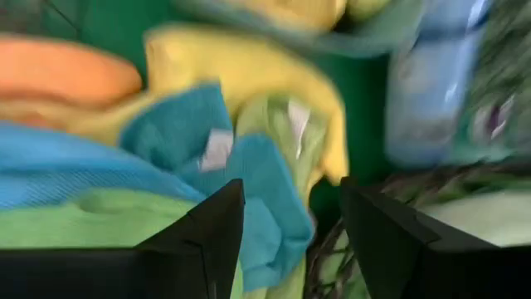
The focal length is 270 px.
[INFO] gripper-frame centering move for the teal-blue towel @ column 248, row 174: 2 centimetres left, 4 centimetres down.
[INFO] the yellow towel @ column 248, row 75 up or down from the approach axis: Up.
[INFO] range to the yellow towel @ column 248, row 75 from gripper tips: 13 centimetres.
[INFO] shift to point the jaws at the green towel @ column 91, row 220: 10 centimetres left, 3 centimetres down.
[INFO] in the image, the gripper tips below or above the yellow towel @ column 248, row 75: Below.
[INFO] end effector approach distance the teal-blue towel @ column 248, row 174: 11 centimetres.
